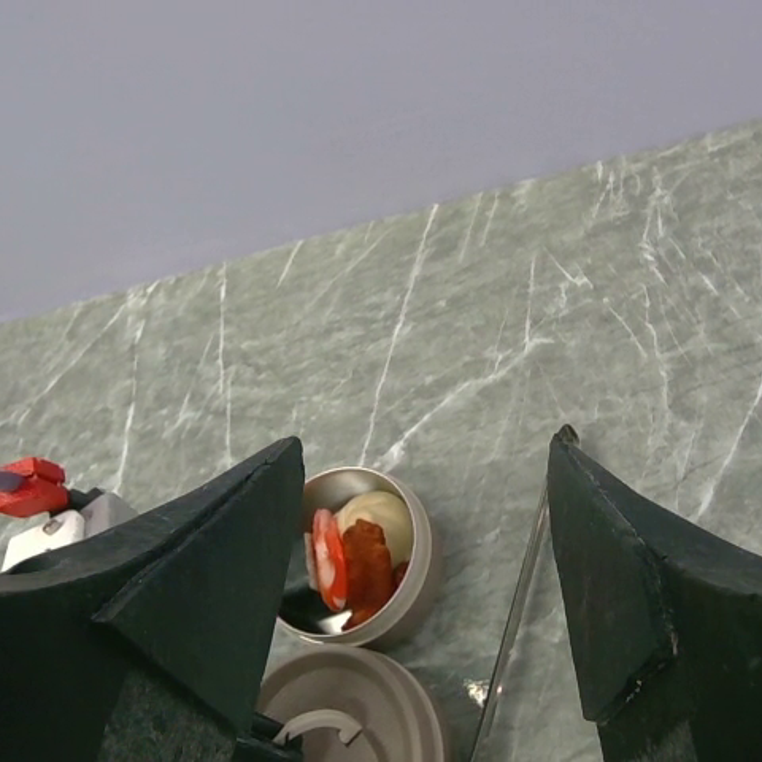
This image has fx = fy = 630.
Need the left-right offset of the beige round lid wrt the fingertips.
4.8 cm to the left
what is distance of the beige round lid to the camera
33.8 cm
